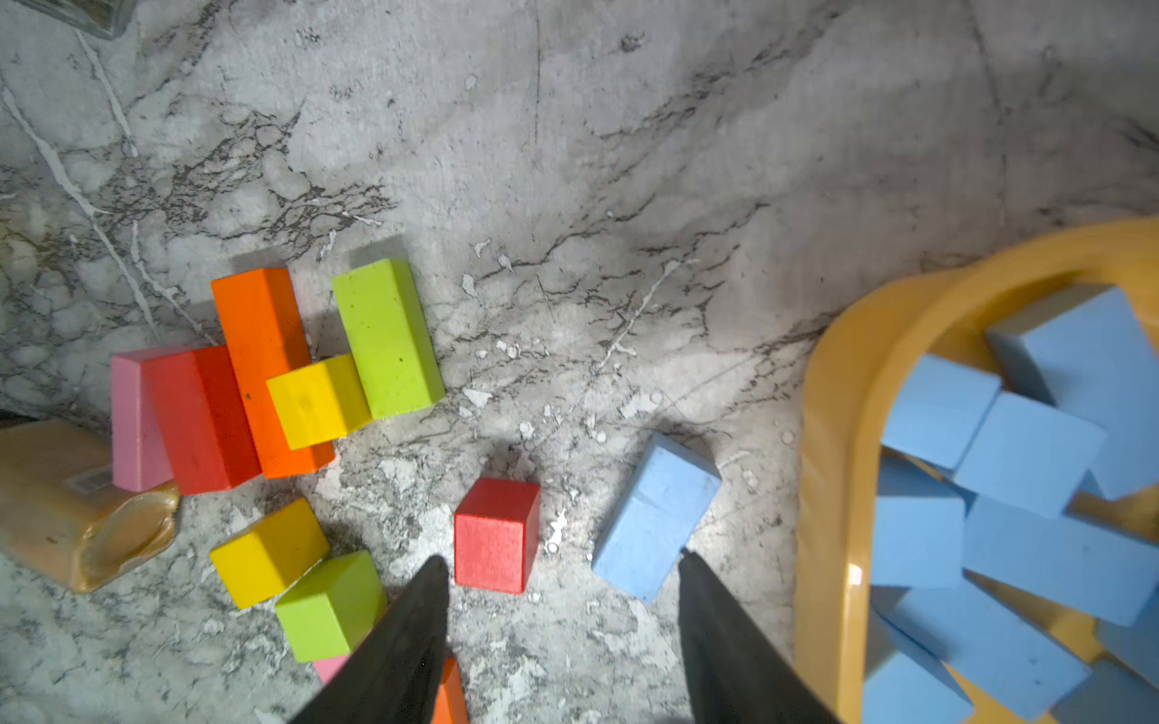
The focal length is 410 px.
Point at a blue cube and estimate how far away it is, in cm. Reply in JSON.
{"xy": [948, 393], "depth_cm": 12.2}
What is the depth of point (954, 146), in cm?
14.0
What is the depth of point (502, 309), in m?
0.177
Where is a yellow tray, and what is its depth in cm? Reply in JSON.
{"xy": [931, 312], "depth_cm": 9.1}
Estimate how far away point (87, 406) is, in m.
0.228
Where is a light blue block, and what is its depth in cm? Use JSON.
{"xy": [960, 622], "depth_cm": 14.4}
